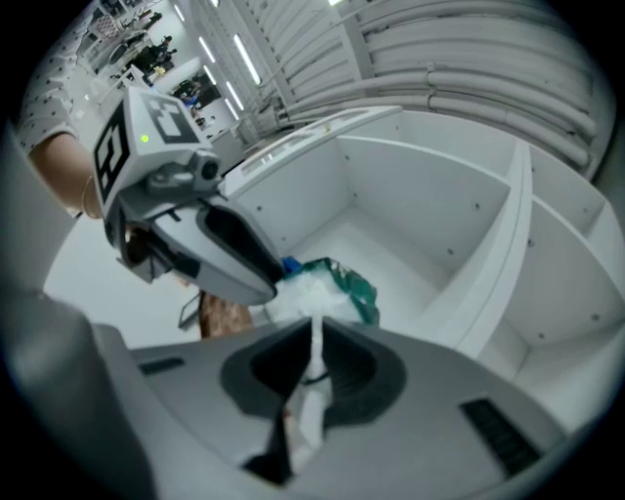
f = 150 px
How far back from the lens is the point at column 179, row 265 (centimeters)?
7.5 cm
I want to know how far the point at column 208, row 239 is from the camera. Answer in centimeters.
8.7 cm
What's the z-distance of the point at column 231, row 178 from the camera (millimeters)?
406 mm
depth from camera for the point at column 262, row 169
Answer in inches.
12.4 in
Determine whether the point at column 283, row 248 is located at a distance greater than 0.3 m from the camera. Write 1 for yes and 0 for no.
1
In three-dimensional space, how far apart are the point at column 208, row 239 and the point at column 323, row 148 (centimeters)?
36.8 cm
